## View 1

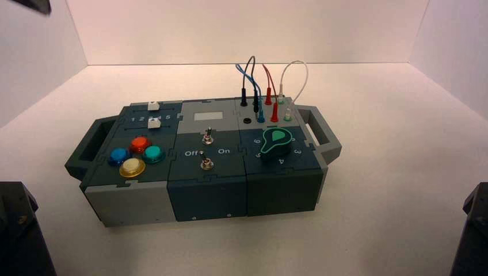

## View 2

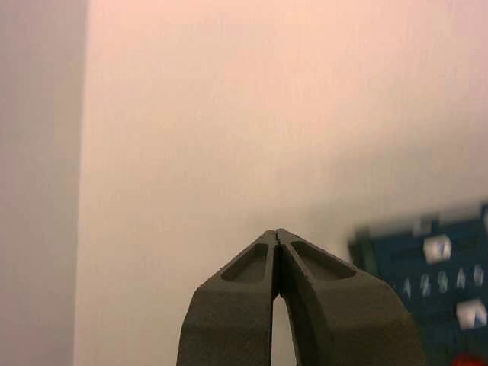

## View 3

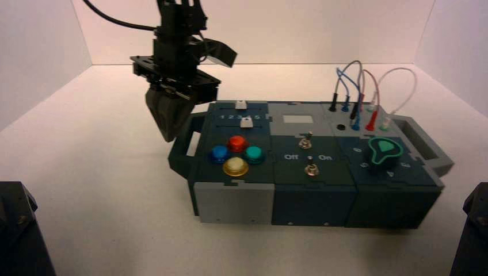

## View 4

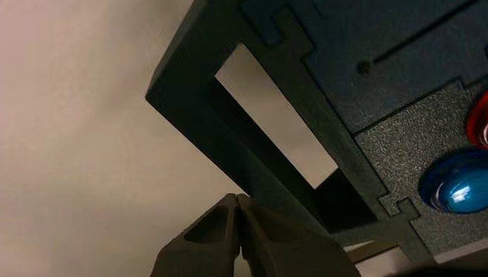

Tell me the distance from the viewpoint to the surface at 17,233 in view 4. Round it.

27 centimeters

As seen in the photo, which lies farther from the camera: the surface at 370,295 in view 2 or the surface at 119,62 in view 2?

the surface at 119,62 in view 2

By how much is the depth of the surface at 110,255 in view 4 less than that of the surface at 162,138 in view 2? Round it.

15 centimeters

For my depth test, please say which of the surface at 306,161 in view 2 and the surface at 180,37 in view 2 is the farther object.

the surface at 180,37 in view 2

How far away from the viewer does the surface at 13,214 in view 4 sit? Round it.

26 centimeters

